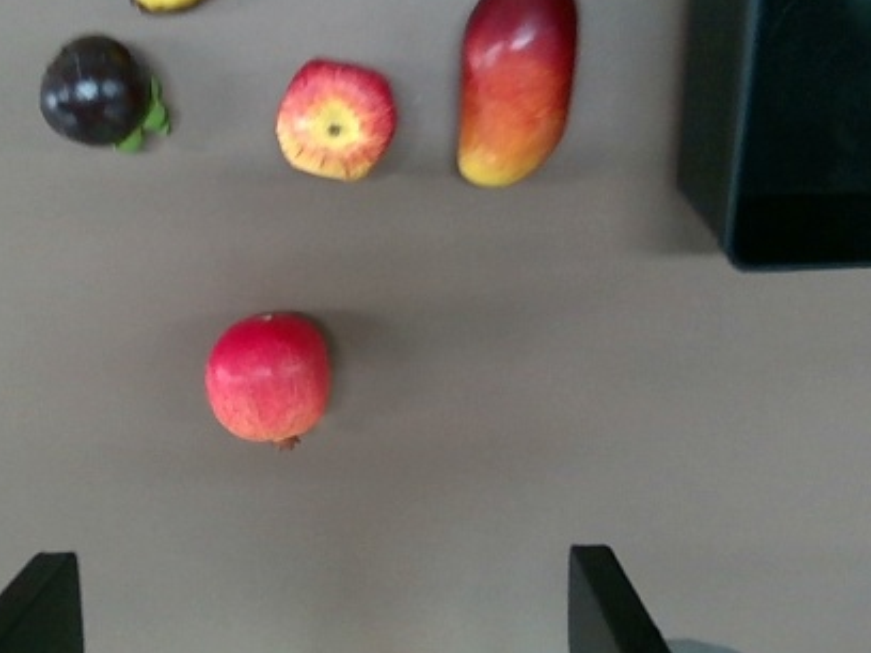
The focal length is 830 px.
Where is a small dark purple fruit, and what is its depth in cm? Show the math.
Location: (94, 90)
Opposite edges: (46, 67), (144, 115)
Size in the image = √((144 − 46)² + (115 − 67)²) = 109 px
Physical size ≈ 5.7 cm
Distance = focal length × physical size ÷ size in the image = 830 × 5.7 ÷ 109 = 43.4 cm
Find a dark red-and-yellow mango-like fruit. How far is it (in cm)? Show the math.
Location: (513, 77)
Opposite edges: (459, 76), (572, 79)
Size in the image = √((572 − 459)² + (79 − 76)²) = 113 px
Physical size ≈ 6.1 cm
Distance = focal length × physical size ÷ size in the image = 830 × 6.1 ÷ 113 = 44.8 cm
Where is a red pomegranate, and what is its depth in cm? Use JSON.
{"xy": [267, 376], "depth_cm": 48.8}
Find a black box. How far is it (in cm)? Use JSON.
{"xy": [718, 11], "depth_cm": 42.3}
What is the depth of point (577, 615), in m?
0.141
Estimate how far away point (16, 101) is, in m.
0.498
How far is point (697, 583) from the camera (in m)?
0.599
